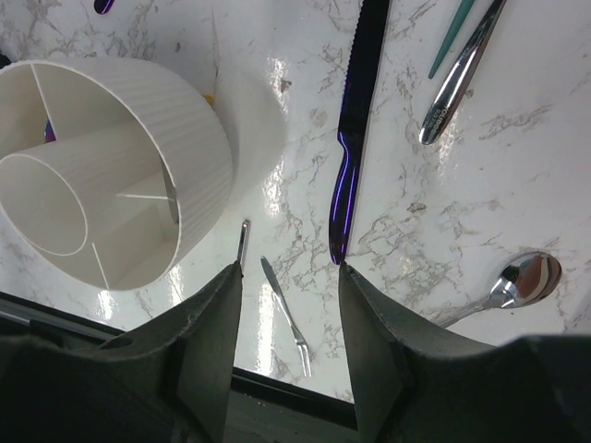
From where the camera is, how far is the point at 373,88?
0.23 metres

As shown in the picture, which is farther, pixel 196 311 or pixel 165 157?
pixel 165 157

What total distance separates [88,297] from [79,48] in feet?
0.90

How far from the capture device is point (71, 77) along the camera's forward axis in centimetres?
20.5

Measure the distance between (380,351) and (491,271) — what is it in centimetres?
22.9

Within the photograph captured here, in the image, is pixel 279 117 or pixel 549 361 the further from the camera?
pixel 279 117

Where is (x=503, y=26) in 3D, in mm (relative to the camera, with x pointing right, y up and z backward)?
(119, 111, -202)

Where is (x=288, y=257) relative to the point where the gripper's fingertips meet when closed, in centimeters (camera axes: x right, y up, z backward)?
(-0.3, -1.0, -16.5)

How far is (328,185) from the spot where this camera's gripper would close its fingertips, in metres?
0.14

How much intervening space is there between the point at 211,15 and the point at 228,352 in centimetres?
22.6

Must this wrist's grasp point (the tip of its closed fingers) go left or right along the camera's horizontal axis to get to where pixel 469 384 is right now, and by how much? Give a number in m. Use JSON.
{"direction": "right", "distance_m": 0.024}

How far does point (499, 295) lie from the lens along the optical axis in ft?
0.89

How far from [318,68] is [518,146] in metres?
0.14

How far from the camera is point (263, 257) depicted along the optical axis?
0.32 meters

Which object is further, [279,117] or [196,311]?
[279,117]

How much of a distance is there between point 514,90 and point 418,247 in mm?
121

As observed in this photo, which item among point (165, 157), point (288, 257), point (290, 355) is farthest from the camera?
point (290, 355)

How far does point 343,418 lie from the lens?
38.9cm

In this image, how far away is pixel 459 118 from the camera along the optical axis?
0.23m

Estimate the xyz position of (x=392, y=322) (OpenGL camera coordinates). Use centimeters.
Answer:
(2.4, -2.4, -8.7)

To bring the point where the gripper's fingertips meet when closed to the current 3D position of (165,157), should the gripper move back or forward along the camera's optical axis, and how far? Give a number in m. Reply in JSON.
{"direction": "forward", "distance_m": 0.042}

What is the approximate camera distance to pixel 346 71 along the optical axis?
0.772ft

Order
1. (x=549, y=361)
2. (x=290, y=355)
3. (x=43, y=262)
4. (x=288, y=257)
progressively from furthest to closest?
(x=43, y=262)
(x=290, y=355)
(x=288, y=257)
(x=549, y=361)

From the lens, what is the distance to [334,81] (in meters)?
0.24

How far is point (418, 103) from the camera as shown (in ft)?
0.76

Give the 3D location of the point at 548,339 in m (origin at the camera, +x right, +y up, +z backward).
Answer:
(0.025, -0.011, -0.035)

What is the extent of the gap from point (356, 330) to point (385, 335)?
0.092 feet
